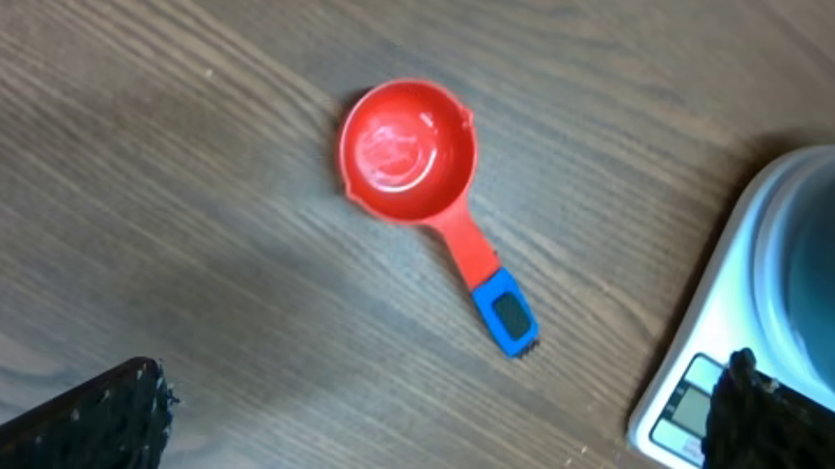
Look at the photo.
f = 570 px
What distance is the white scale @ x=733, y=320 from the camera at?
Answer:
31.3cm
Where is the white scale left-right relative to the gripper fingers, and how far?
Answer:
right: 15.8cm
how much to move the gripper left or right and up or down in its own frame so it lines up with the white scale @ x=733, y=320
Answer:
right: 15.8cm, down: 13.0cm
